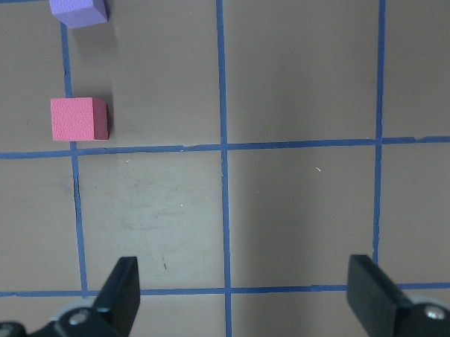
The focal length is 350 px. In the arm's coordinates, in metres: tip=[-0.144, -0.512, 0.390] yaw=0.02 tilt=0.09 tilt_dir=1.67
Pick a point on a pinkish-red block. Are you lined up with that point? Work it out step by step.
Pinkish-red block: pixel (78, 118)
Going straight down, the gripper lands at: (232, 173)
Offset right in the image ≈ -0.215 m
Offset up in the image ≈ 0.086 m
Image right, in the arm's axes = (cos(yaw), sin(yaw)) = (cos(0.02), sin(0.02)) = (1.000, 0.020)
Image up, in the arm's axes = (-sin(yaw), cos(yaw)) = (-0.020, 1.000)
Move = offset right × image right + offset up × image up = -0.215 × (1.000, 0.020) + 0.086 × (-0.020, 1.000) = (-0.217, 0.082) m
New position = tip + move = (-0.144, -0.512) + (-0.217, 0.082) = (-0.361, -0.430) m
Length of the move = √((-0.217)² + 0.082²) = 0.232 m
Lined up (within 0.02 m)? 0.232 ≥ 0.02, so no
